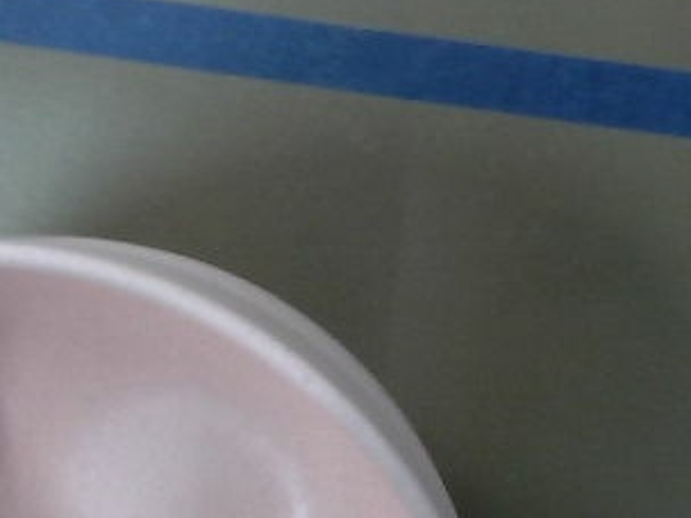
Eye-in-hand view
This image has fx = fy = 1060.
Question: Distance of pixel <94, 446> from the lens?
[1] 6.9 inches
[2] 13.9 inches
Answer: 1

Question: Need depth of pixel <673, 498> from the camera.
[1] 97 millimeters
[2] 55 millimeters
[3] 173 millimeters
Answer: 3

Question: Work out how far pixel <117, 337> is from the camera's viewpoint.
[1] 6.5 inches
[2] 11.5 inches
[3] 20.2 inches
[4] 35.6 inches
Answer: 1

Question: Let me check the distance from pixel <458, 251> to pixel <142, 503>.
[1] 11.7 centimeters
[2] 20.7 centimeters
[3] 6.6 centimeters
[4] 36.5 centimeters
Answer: 3

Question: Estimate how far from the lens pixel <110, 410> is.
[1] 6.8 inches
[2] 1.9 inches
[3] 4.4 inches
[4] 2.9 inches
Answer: 1

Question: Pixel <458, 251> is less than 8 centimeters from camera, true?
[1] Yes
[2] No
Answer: 2

